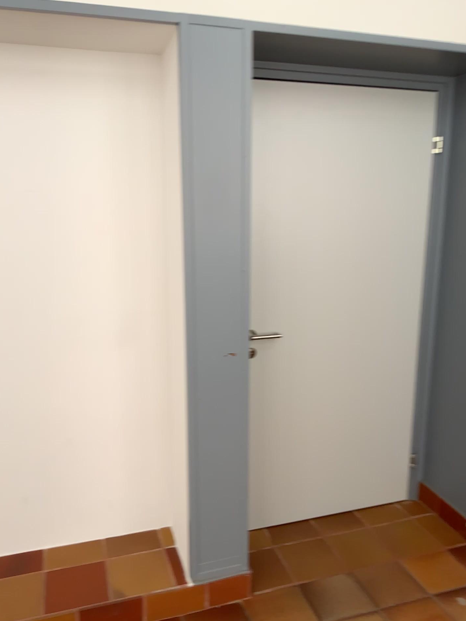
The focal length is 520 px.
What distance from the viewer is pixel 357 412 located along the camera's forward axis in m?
2.68

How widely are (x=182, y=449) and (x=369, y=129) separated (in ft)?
5.35

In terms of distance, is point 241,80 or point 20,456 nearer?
point 241,80

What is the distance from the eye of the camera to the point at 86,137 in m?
2.01

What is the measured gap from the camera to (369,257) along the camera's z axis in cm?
252

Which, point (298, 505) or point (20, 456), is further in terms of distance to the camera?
point (298, 505)

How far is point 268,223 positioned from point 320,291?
42 centimetres

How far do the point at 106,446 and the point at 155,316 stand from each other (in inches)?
24.3

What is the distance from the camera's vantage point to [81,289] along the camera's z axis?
2120 millimetres

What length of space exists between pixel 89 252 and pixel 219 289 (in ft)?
1.91

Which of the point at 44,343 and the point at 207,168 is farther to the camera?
the point at 44,343

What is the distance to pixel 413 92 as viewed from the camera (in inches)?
94.1

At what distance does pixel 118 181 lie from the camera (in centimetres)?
208

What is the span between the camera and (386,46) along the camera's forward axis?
1.92 m

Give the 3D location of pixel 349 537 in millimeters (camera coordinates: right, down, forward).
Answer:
(565, 1099, 2539)

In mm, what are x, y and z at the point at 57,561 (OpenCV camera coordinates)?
(-730, 1045, 2181)

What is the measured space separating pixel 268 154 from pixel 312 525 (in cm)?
182

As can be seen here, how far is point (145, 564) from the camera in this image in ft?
7.17

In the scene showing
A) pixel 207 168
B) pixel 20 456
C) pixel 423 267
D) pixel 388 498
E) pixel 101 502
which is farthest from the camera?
pixel 388 498

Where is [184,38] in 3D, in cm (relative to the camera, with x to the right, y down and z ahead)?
(-15, -87, 165)

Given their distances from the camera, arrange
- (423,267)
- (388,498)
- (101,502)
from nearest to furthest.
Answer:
(101,502) → (423,267) → (388,498)

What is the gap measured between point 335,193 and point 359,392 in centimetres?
101

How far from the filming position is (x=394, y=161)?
8.02ft
